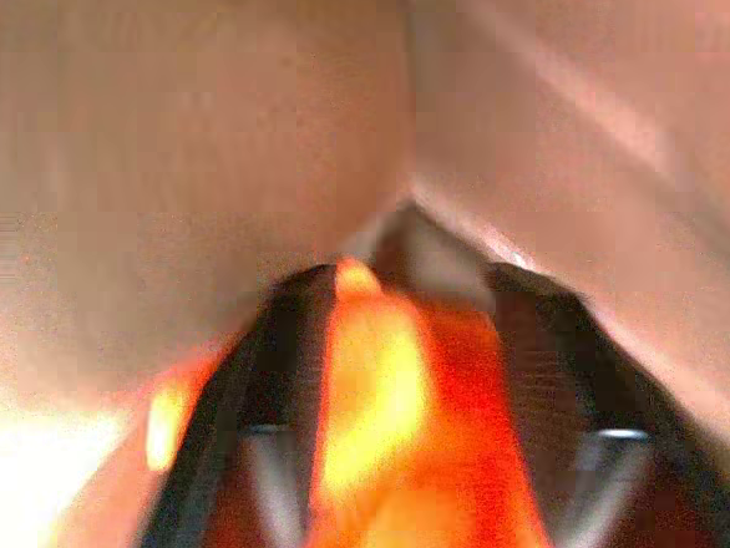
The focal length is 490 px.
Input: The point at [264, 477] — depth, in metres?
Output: 0.065m
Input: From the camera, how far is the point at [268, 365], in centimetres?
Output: 7.0cm
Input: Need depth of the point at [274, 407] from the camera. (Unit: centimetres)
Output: 6.6cm
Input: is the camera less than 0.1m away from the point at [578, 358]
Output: Yes
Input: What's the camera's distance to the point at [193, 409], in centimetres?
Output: 6.4cm
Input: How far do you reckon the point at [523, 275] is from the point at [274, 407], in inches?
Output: 1.9in
